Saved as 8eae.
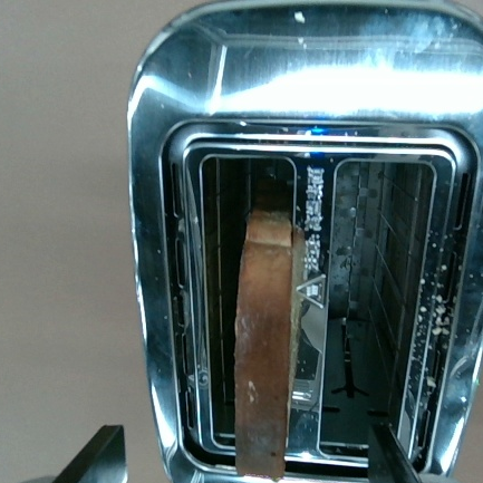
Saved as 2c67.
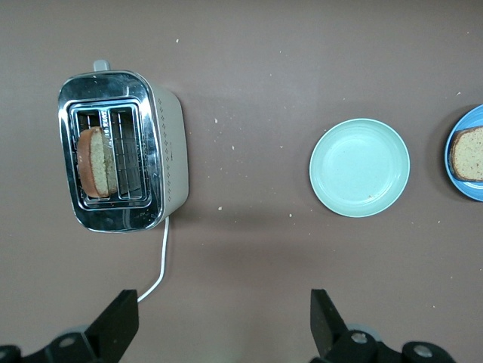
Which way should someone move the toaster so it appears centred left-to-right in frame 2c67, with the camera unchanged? right
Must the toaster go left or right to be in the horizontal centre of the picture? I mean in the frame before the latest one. left
